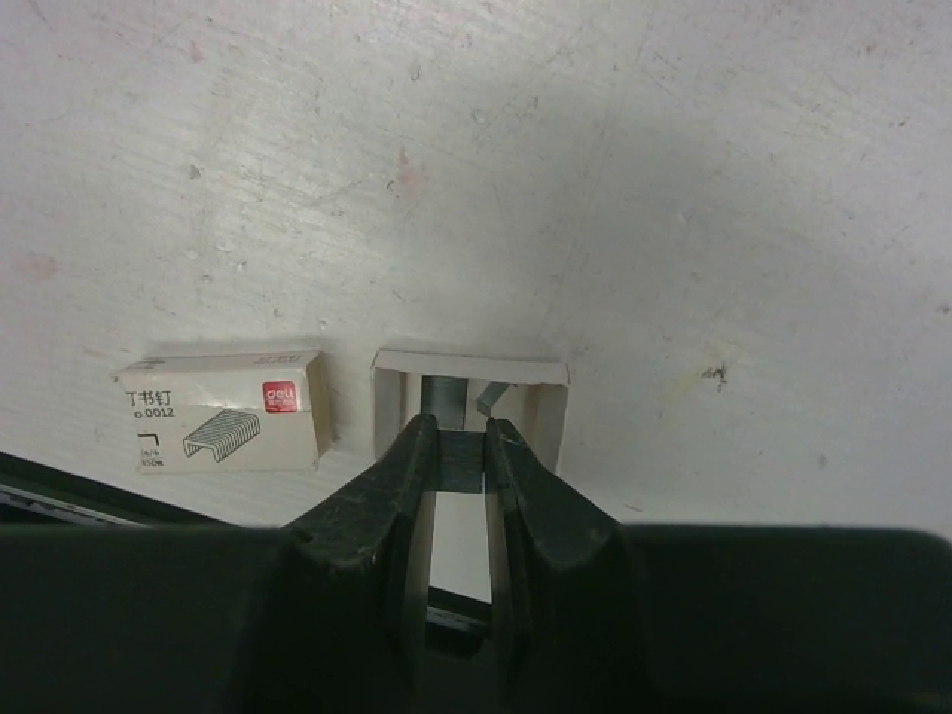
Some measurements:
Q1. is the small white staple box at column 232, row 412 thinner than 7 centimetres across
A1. Yes

